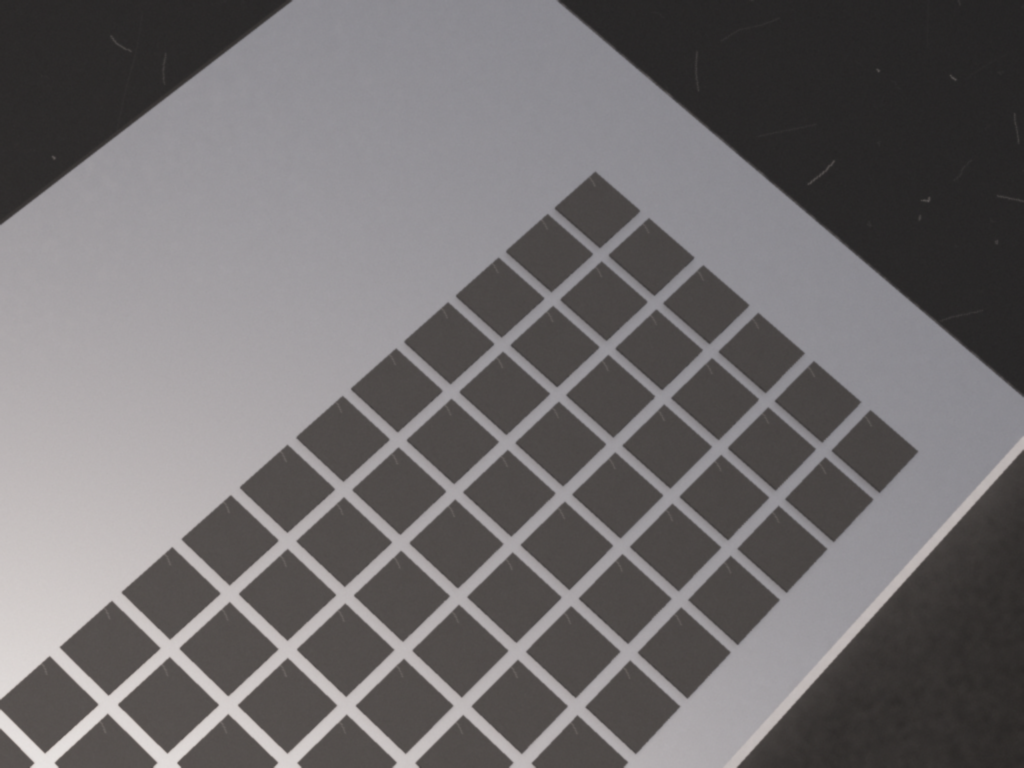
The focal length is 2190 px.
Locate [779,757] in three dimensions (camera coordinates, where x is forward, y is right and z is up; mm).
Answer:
(486, 59, -83)

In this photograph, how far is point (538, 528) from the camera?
528mm

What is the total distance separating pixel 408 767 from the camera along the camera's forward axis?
1.635 feet

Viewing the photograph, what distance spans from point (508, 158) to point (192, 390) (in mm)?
107

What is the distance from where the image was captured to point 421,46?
585 millimetres

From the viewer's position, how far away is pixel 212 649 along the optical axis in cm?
50.2

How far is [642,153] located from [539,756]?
6.63 inches

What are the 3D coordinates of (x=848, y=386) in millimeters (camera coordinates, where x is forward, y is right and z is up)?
(560, 86, -1)

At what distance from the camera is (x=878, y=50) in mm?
623

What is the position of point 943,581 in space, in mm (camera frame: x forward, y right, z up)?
(507, 100, -46)

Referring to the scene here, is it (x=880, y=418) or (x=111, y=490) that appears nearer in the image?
(x=111, y=490)

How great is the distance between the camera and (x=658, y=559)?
1.738 ft

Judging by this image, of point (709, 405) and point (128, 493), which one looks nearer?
point (128, 493)

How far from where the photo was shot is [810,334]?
565 mm

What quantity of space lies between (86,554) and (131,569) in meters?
0.01

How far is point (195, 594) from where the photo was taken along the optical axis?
507 mm

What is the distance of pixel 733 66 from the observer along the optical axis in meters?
0.61

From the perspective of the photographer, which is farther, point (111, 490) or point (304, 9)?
point (304, 9)

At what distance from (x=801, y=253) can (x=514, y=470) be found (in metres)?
0.10

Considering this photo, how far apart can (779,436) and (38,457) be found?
0.18 meters

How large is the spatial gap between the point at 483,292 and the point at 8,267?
11.8cm
